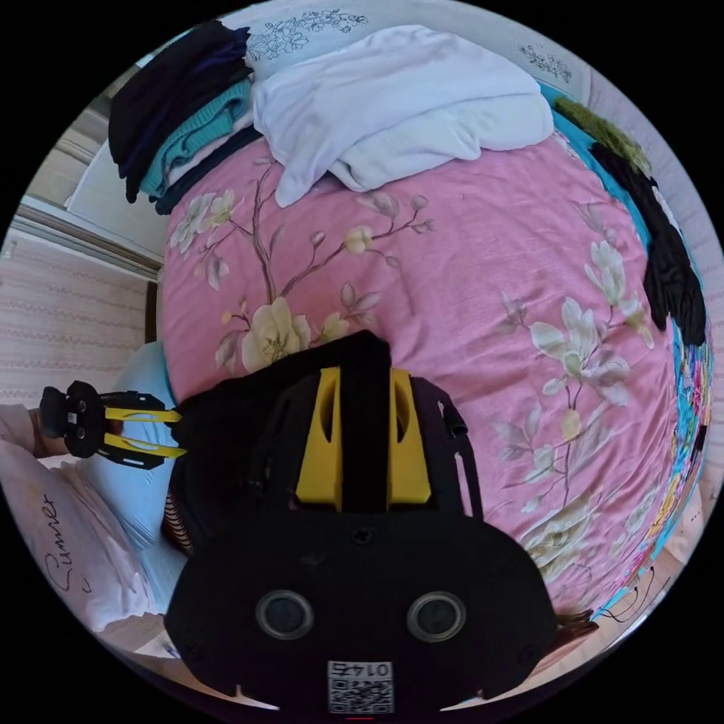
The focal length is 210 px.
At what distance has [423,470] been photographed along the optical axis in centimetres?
6.5

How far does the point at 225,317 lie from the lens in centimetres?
19.5

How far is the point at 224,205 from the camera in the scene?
0.20 m

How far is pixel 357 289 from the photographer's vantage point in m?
0.17

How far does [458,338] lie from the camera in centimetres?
16.4

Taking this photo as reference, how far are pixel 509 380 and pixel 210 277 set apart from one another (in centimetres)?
33.4

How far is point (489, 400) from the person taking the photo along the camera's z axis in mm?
162

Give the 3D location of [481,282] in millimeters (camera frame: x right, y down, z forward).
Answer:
(104, -76, 160)

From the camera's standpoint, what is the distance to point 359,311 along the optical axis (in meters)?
0.17

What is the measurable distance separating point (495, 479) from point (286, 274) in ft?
0.91

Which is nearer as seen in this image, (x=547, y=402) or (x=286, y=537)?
(x=286, y=537)

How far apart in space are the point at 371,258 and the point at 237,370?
0.543 ft

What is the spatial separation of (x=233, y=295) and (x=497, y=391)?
275 millimetres

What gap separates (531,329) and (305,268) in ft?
0.71

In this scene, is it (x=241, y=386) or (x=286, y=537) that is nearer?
(x=286, y=537)

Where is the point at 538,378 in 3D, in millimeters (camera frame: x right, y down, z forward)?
(161, 9, 153)

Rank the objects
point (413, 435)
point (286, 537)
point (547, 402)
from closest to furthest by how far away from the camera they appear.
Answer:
point (286, 537)
point (413, 435)
point (547, 402)

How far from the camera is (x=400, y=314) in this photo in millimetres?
167

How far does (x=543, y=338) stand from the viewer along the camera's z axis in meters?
0.15

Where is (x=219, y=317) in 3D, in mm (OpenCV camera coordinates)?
(-159, -57, 197)

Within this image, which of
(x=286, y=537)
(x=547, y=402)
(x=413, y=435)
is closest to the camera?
(x=286, y=537)

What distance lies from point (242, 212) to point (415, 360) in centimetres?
26.6

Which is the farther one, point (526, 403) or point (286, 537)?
point (526, 403)
